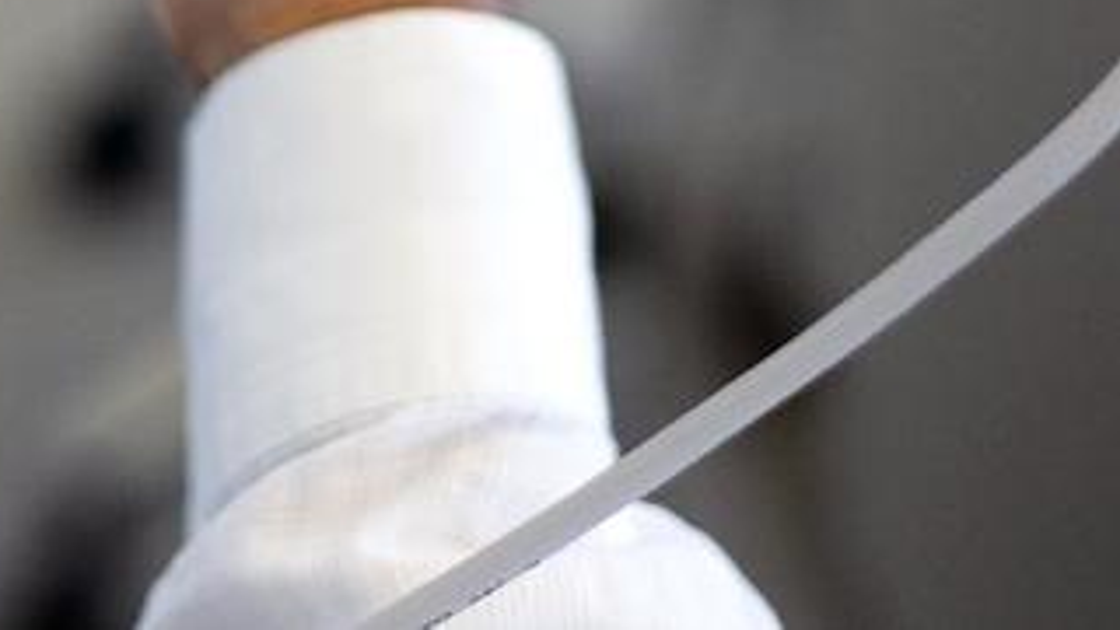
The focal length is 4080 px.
**Compared with the white cuff, is the surface at (950, 337) farther from the camera?**
Yes.

**distance camera the surface at (421, 365)**
22.8 inches.

**i need the depth for the surface at (477, 106)**
23.7 inches.

**Tell me the distance from the viewpoint to the surface at (453, 29).**
23.8 inches.

